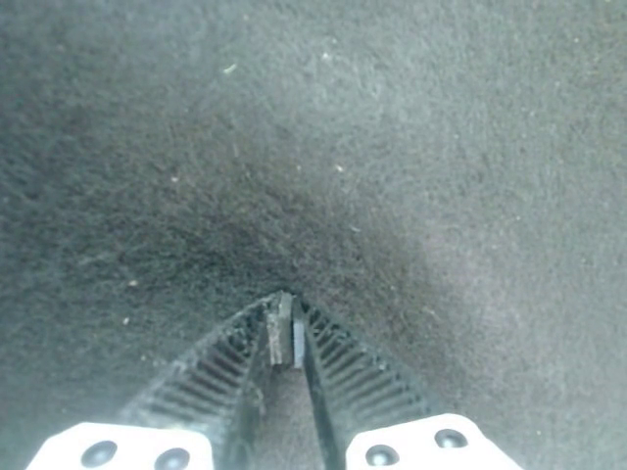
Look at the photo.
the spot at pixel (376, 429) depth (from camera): 0.079 m.
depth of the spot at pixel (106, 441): 0.074 m.
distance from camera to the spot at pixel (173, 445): 0.073 m.
